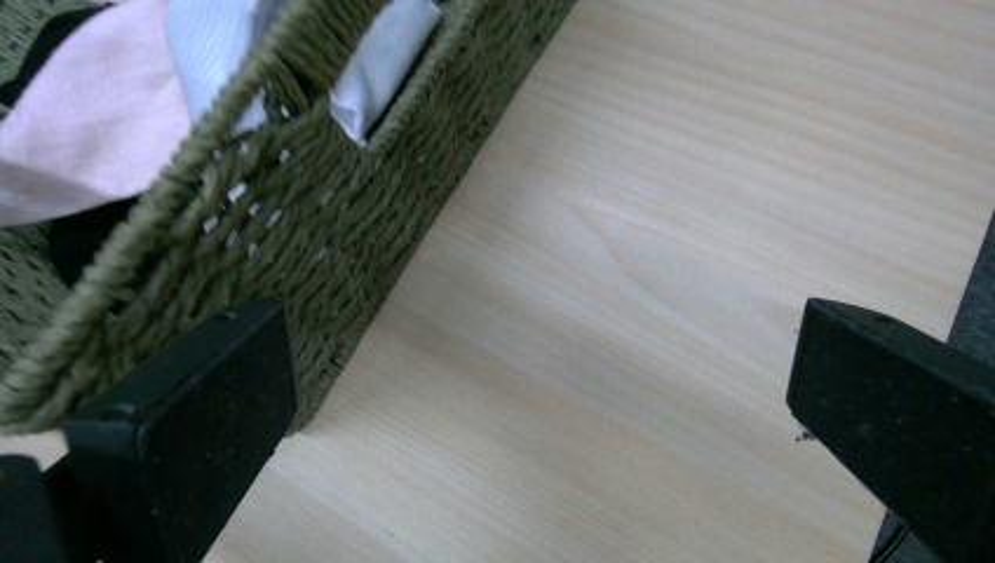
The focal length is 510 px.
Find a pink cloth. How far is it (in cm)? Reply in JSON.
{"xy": [95, 127], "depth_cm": 21.3}
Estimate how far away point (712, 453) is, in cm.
18.0
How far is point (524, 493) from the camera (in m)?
0.18
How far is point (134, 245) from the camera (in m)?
0.10
